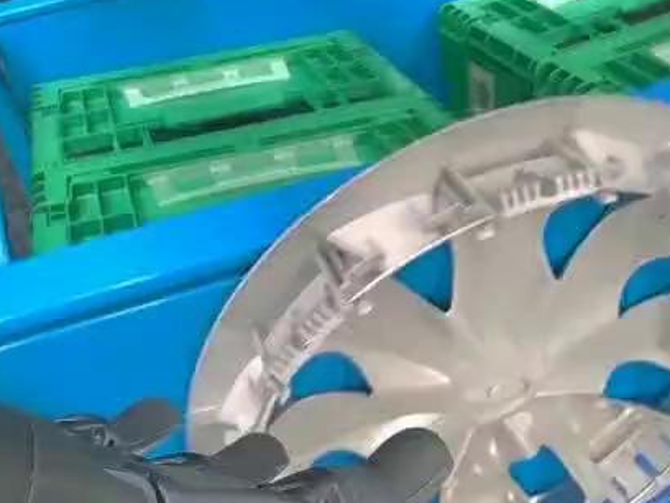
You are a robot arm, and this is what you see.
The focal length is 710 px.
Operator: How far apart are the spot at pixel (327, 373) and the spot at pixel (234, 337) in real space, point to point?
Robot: ~7.1 cm
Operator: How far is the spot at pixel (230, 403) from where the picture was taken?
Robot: ~34.8 cm
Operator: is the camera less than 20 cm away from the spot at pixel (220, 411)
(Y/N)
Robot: N
